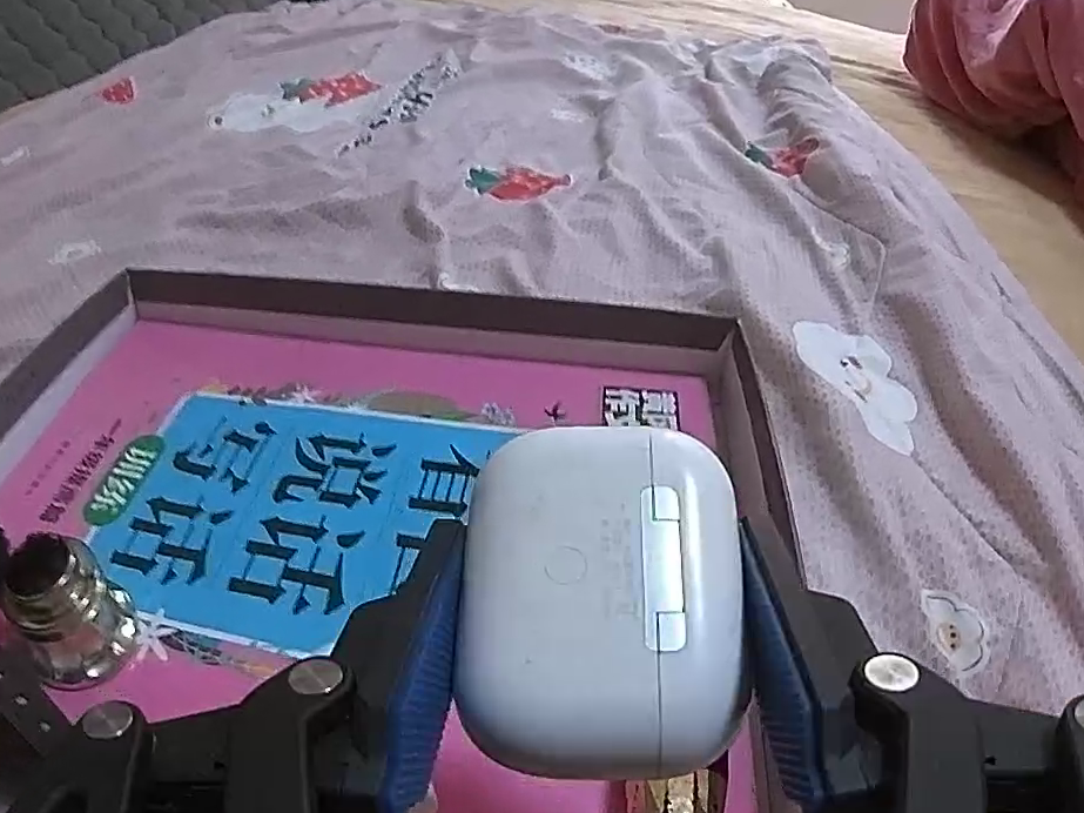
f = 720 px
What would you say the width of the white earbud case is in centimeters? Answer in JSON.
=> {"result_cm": 4.0}
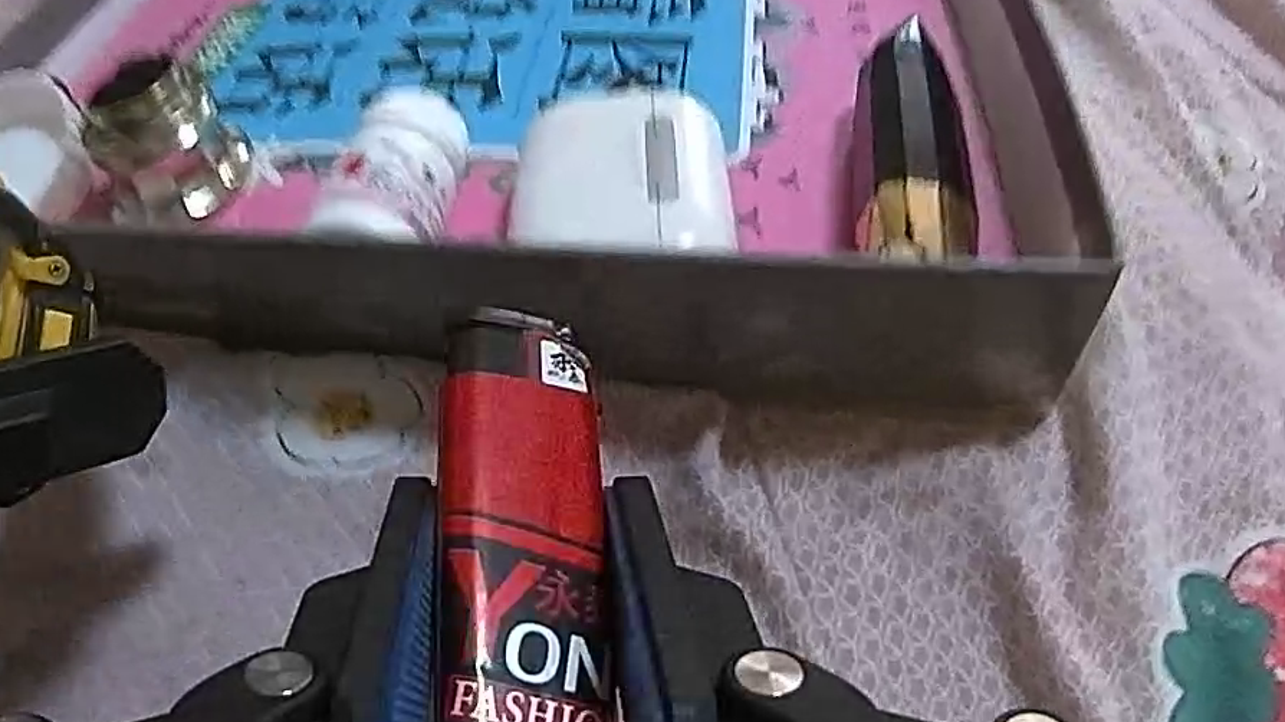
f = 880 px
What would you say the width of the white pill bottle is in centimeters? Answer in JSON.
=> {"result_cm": 2.5}
